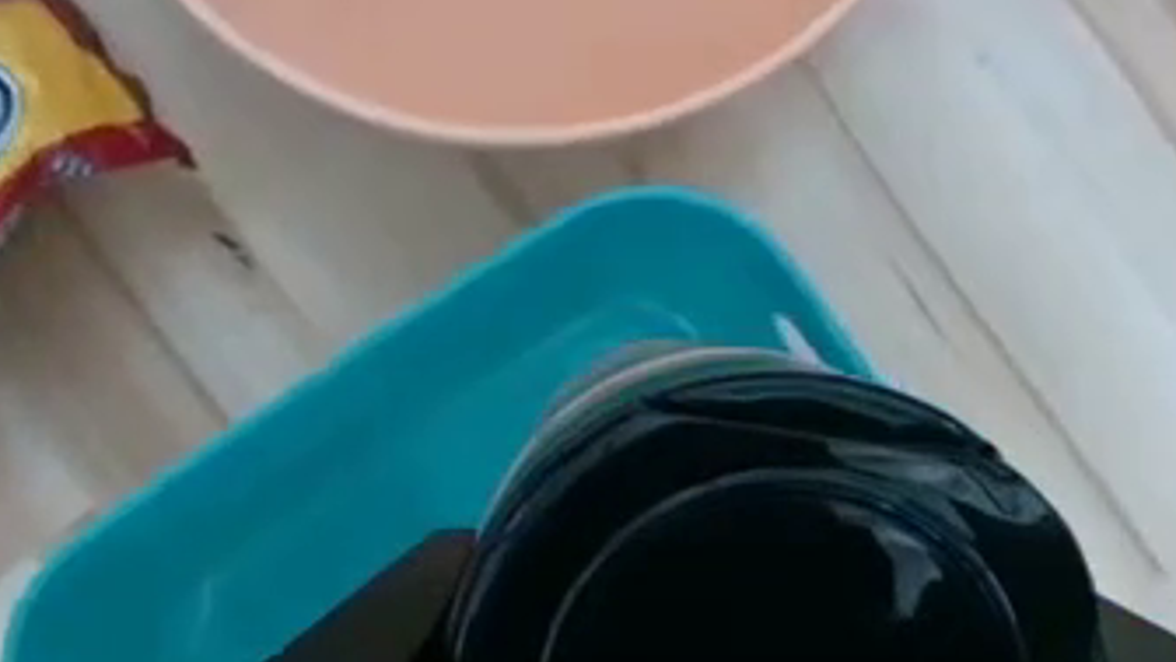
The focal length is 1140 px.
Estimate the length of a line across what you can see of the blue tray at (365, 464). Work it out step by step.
Physical span ≈ 14.8 cm
Edges: (6, 660), (786, 257)
Apparent span = sqrt((786 - 6)^2 + (660 - 257)^2) = 878 px
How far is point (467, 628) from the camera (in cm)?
7.5
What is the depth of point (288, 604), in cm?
24.6
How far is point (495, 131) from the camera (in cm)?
17.8
